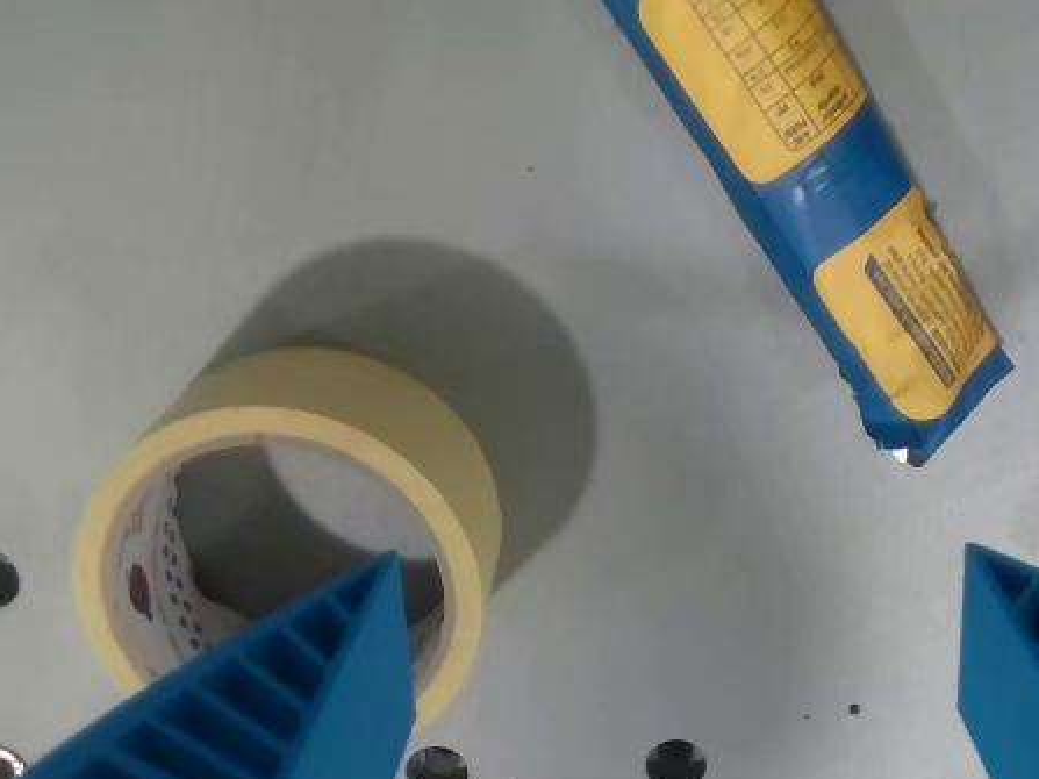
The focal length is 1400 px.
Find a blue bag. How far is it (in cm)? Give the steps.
Position in the image: (837, 205)
Edges: (754, 235), (896, 147)
Span in pixels = sqrt((896 - 754)^2 + (235 - 147)^2) = 167 px
Actual span ≈ 3.8 cm
Distance = focal length * actual span / span in pixels = 1400 * 3.8 / 167 = 31.9 cm
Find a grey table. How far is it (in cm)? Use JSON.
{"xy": [710, 577], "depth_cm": 38.8}
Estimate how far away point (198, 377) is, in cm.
36.0
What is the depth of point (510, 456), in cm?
37.2
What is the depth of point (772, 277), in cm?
35.3
